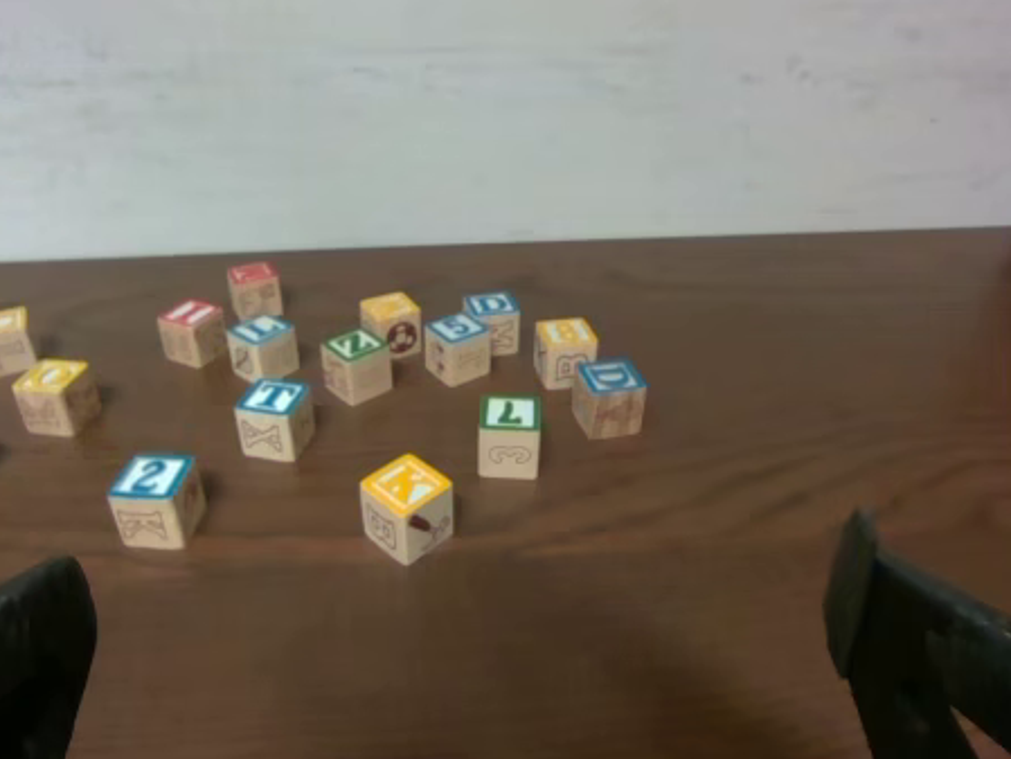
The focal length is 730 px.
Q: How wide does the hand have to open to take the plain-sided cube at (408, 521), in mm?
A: 43 mm.
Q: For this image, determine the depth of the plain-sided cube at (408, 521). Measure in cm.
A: 30.5 cm.
